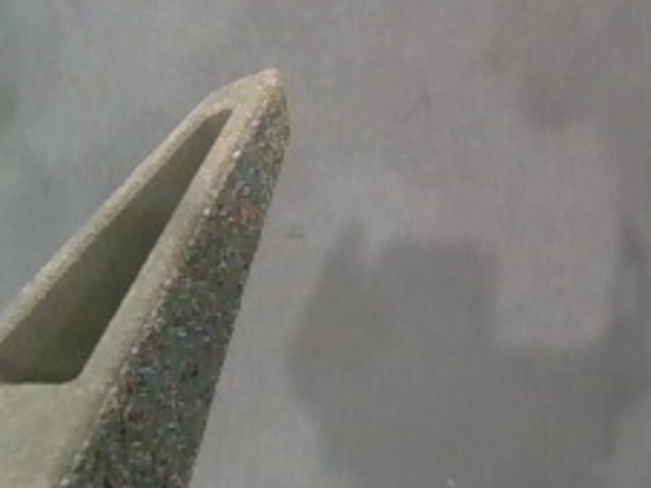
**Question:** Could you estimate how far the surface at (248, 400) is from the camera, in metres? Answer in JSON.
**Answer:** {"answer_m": 0.361}

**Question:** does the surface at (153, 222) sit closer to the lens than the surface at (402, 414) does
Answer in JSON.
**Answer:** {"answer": true}

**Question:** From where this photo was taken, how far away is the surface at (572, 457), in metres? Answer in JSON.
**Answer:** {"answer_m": 0.347}

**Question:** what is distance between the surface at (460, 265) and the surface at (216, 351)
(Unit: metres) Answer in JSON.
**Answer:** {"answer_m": 0.249}

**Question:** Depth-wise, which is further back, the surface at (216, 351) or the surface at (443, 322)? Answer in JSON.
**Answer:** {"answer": "surface at (443, 322)"}

